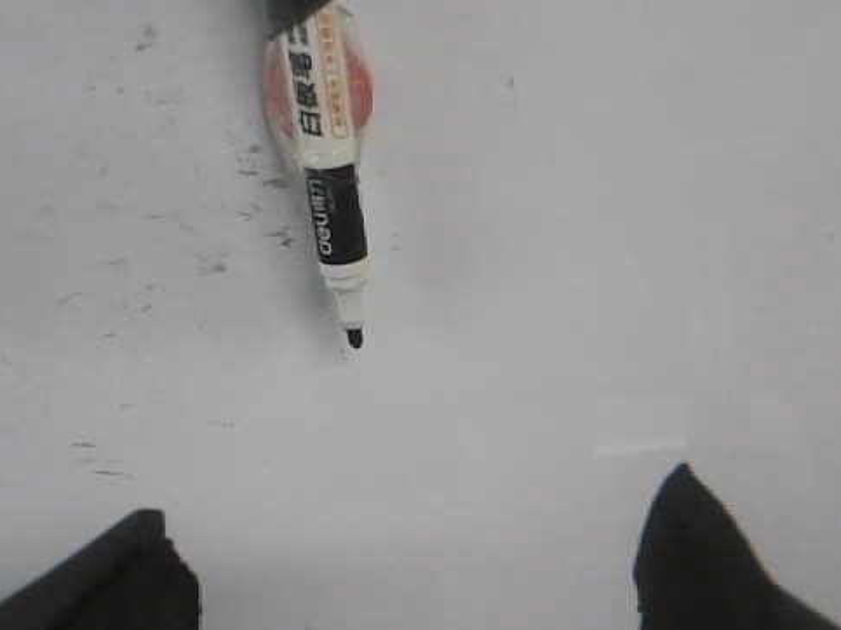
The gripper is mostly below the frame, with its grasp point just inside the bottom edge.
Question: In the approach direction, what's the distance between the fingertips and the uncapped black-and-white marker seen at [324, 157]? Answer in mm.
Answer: I'd say 134mm.

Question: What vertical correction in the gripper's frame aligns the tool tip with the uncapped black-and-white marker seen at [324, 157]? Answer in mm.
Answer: You'd move 48mm up.

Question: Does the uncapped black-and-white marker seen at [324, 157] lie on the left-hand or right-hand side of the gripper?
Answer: I'm going with left.

